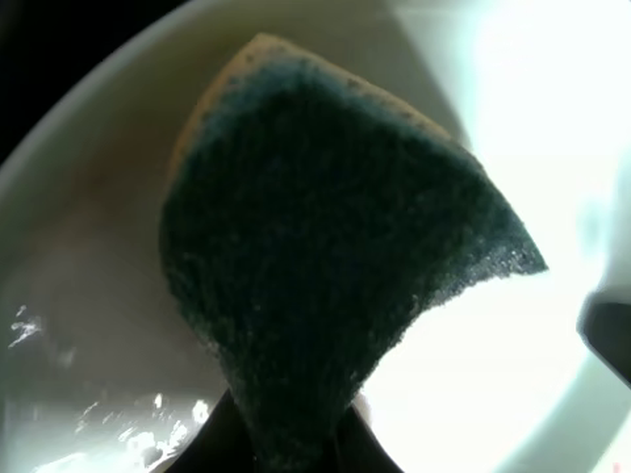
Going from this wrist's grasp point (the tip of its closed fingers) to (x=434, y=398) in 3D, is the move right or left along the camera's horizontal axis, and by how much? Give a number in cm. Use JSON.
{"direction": "right", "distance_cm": 4.2}

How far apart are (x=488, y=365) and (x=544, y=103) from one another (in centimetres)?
7.4

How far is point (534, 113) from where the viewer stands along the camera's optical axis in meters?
0.104

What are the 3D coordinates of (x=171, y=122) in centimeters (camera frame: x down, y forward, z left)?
(-2.0, 7.3, 2.5)

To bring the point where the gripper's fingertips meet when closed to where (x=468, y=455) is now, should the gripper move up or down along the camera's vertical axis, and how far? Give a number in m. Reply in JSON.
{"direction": "down", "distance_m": 0.035}

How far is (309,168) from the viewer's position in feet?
0.220

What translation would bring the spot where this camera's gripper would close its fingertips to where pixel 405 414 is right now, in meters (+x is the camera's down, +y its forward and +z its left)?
(0.017, 0.029, -0.034)

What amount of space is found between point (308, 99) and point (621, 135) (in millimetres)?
90

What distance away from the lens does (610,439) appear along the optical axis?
0.147 m

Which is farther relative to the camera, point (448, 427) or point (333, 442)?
point (448, 427)

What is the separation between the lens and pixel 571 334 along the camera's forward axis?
13.9 centimetres

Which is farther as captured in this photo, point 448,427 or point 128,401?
point 448,427

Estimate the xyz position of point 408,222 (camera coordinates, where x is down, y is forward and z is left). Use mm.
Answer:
(-2, 71, -15)

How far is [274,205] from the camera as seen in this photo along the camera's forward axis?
67 millimetres

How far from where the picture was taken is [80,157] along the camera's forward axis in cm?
6.7

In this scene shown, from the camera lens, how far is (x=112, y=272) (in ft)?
0.255

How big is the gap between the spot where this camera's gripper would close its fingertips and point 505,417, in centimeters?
8.4

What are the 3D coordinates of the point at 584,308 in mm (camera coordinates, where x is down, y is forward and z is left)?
(23, 140, -84)

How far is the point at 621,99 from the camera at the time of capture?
10.6 centimetres

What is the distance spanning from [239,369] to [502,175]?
8.1 cm

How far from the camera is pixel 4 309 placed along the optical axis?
0.070m

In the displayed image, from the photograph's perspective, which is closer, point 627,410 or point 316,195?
point 316,195

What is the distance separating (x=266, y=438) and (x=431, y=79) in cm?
7.6

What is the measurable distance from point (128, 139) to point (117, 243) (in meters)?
0.019

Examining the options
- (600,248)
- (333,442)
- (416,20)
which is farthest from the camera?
(600,248)

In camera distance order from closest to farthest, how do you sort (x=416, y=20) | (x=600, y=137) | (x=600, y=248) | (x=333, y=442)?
(x=333, y=442)
(x=416, y=20)
(x=600, y=137)
(x=600, y=248)

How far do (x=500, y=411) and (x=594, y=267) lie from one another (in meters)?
0.053
